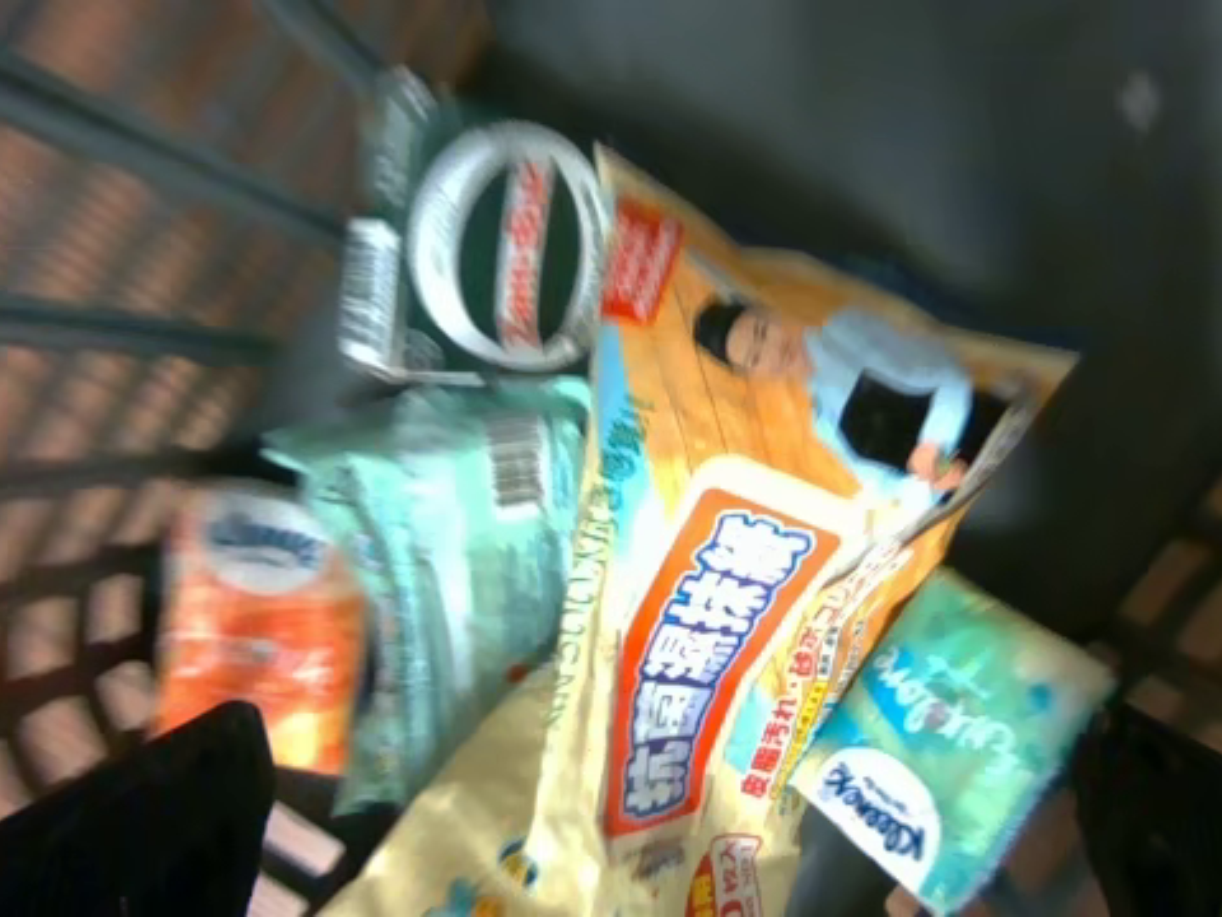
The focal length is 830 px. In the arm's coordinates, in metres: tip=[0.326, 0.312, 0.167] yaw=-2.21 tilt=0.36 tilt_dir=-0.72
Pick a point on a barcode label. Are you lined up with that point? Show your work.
Barcode label: at (515, 434)
Going straight down, the gripper lands at: (648, 571)
Error right in the picture ≈ -0.034 m
Error up in the picture ≈ 0.028 m
Picture right, in the arm's axes = (cos(yaw), sin(yaw)) = (cos(-2.21), sin(-2.21)) = (-0.597, -0.803)
Picture up, in the arm's axes = (-sin(yaw), cos(yaw)) = (0.803, -0.597)
Move = error right · picture right + error up · picture up = -0.034 · (-0.597, -0.803) + 0.028 · (0.803, -0.597) = (0.043, 0.011) m
Goal = tip + move = (0.326, 0.312) + (0.043, 0.011) = (0.369, 0.323) m
Length of the move = √(0.043² + 0.011²) = 0.044 m
Lined up (within 0.02 m)? 0.044 ≥ 0.02, so no
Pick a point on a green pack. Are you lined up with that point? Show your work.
Green pack: at (474, 245)
Going straight down, the gripper lands at: (648, 571)
Error right in the picture ≈ -0.040 m
Error up in the picture ≈ 0.072 m
Picture right, in the arm's axes = (cos(yaw), sin(yaw)) = (cos(-2.21), sin(-2.21)) = (-0.597, -0.803)
Picture up, in the arm's axes = (-sin(yaw), cos(yaw)) = (0.803, -0.597)
Move = error right · picture right + error up · picture up = -0.040 · (-0.597, -0.803) + 0.072 · (0.803, -0.597) = (0.082, -0.011) m
Goal = tip + move = (0.326, 0.312) + (0.082, -0.011) = (0.408, 0.301) m
Length of the move = √(0.082² + (-0.011)²) = 0.083 m
Lined up (within 0.02 m)? 0.083 ≥ 0.02, so no
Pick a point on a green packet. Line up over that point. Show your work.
Green packet: at (940, 750)
Going straight down, the gripper lands at: (648, 571)
Error right in the picture ≈ 0.076 m
Error up in the picture ≈ -0.052 m
Picture right, in the arm's axes = (cos(yaw), sin(yaw)) = (cos(-2.21), sin(-2.21)) = (-0.597, -0.803)
Picture up, in the arm's axes = (-sin(yaw), cos(yaw)) = (0.803, -0.597)
Move = error right · picture right + error up · picture up = 0.076 · (-0.597, -0.803) + (-0.052) · (0.803, -0.597) = (-0.087, -0.030) m
Goal = tip + move = (0.326, 0.312) + (-0.087, -0.030) = (0.239, 0.282) m
Length of the move = √((-0.087)² + (-0.030)²) = 0.092 m
Lined up before moving (within 0.02 m)? 0.092 ≥ 0.02, so no
